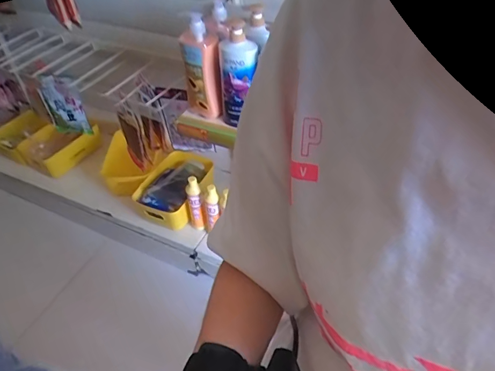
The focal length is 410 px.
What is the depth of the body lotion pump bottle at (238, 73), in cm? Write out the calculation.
Edge pixels: (237, 19), (236, 126)
Actual size ≈ 25.1 cm
Size in the image = sqrt((237 - 236)^2 + (126 - 19)^2) = 107 px
Distance from the camera = focal length * actual size / size in the image = 410 * 25.1 / 107 = 96.2 cm
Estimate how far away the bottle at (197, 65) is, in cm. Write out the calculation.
Edge pixels: (197, 12), (203, 116)
Actual size ≈ 25.0 cm
Size in the image = sqrt((203 - 197)^2 + (116 - 12)^2) = 104 px
Distance from the camera = focal length * actual size / size in the image = 410 * 25.0 / 104 = 98.6 cm
